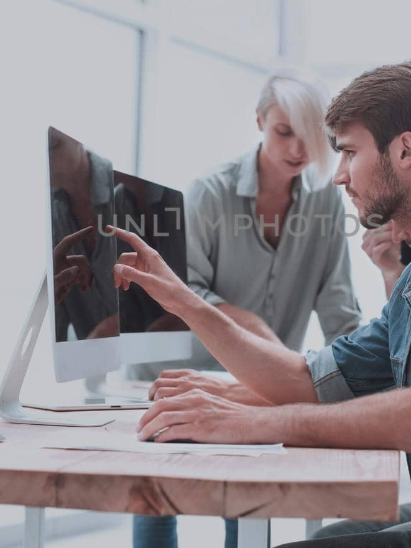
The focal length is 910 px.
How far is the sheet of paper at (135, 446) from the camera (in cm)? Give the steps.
Edges: (45, 441), (286, 450)
Real size ≈ 30.1 cm
Apparent size = √((286 - 45)² + (450 - 441)²) = 241 px
Depth = focal length · real size / apparent size = 910 · 30.1 / 241 = 113.7 cm
